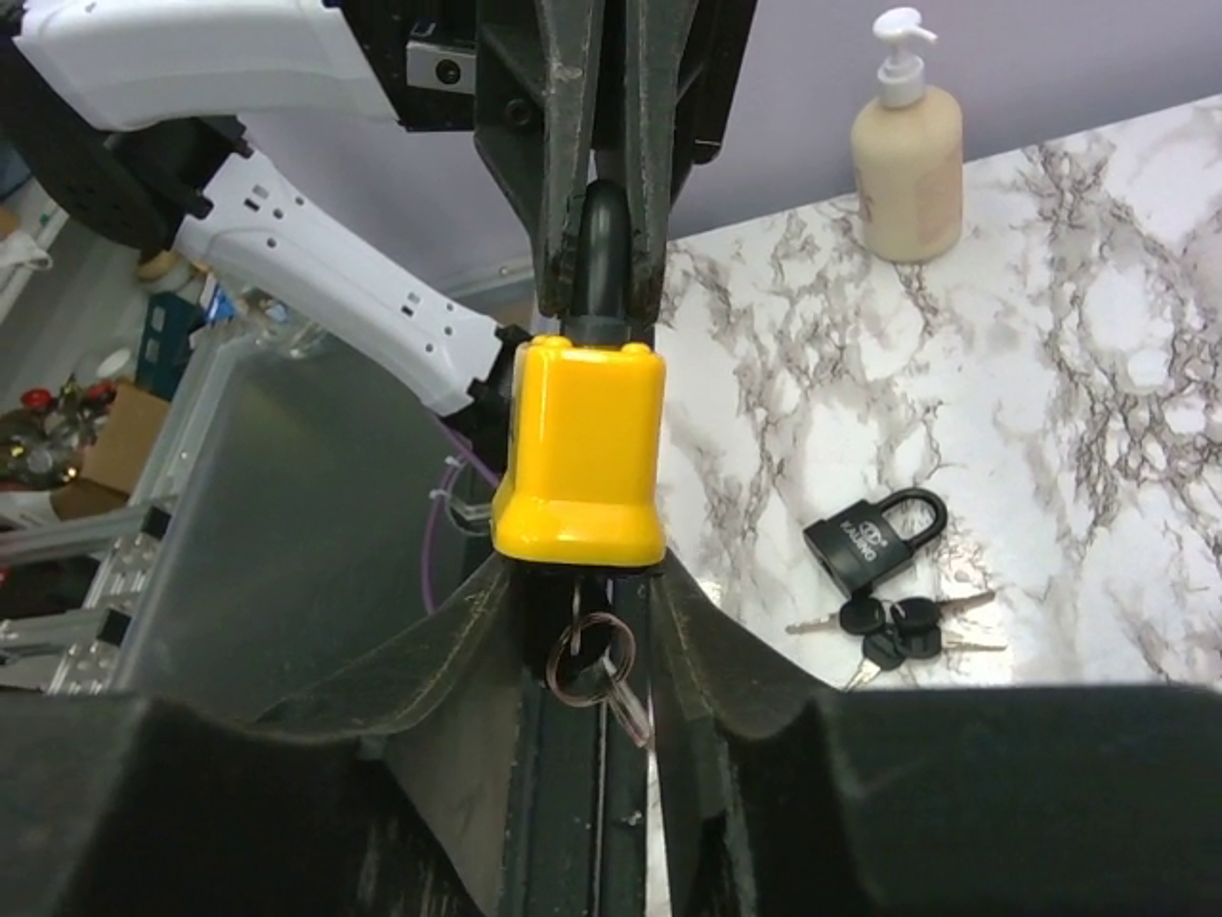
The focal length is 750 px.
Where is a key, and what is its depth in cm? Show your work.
Location: (913, 616)
Edges: (893, 618), (983, 605)
Size in pixels = √((983 - 893)² + (618 - 605)²) = 91 px
Actual size ≈ 5.8 cm
Distance from the camera = focal length · actual size / size in pixels = 750 · 5.8 / 91 = 47.8 cm
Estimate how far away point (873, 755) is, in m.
0.033
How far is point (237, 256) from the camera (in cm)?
42.5
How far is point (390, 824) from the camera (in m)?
0.060
